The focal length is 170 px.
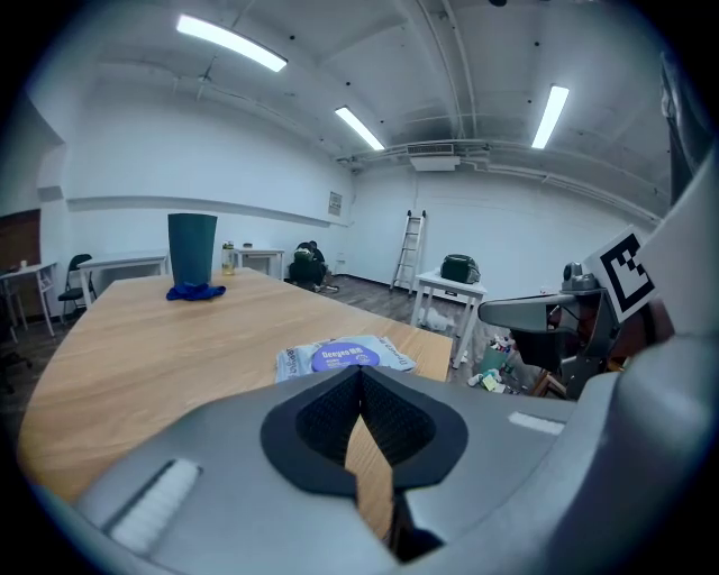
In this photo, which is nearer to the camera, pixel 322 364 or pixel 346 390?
pixel 346 390

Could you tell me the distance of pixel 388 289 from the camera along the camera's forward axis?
390.5 centimetres

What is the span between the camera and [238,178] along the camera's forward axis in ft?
6.870

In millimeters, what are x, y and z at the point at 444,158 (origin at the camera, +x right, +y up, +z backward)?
(1611, 2333, -2570)

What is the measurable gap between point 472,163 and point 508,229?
144.4cm

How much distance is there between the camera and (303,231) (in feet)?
11.498

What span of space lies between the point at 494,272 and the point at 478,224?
1.017 meters

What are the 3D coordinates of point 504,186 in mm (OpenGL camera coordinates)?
(2914, 1910, -2478)

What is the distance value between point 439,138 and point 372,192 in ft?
6.685

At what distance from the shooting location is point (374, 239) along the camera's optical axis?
13.648ft

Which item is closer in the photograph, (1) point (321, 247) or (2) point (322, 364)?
(2) point (322, 364)

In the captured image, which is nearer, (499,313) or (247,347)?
(499,313)

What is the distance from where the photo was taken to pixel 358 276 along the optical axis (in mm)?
4496

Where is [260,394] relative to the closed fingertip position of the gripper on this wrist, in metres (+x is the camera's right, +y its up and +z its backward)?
(-0.053, 0.002, 0.048)

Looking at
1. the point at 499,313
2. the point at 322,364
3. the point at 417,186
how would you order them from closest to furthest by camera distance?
the point at 499,313, the point at 322,364, the point at 417,186

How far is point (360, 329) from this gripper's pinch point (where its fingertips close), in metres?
0.310

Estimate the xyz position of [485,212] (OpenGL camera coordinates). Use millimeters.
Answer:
(2538, 1397, -2776)

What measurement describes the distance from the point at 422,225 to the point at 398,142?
1.990m

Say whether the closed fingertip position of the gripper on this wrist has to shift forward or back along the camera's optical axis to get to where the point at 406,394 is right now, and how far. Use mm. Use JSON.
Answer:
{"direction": "back", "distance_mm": 42}

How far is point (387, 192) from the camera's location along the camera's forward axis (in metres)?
3.879

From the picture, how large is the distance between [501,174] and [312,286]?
445.1 centimetres

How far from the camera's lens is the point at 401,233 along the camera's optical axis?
3.778 meters

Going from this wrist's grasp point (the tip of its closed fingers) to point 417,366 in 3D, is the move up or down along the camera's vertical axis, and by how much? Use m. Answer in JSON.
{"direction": "down", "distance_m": 0.103}

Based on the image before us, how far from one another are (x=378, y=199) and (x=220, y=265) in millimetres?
3706

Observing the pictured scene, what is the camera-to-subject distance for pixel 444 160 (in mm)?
2616

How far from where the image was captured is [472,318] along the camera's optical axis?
1221mm

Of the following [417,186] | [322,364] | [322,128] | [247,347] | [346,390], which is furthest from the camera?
[417,186]
